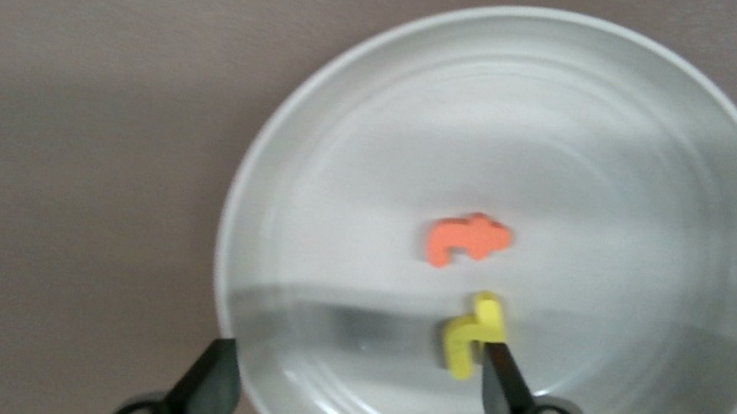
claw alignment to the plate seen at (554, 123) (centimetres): 7 to the right, 8 up
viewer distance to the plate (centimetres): 17
